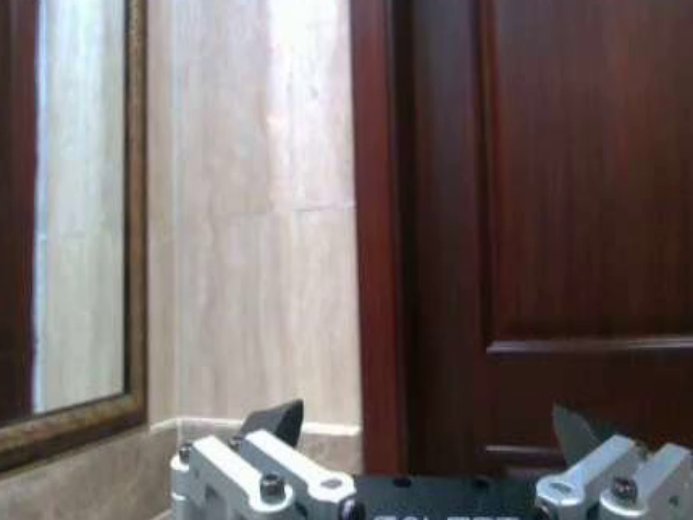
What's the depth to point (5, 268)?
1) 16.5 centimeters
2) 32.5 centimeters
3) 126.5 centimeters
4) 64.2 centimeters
3
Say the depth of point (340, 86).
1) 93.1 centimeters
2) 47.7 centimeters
1
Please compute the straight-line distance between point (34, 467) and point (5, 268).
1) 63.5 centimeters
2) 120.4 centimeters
1
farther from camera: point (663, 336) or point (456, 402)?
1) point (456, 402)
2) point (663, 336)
1
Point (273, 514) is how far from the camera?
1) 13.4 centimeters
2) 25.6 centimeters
1
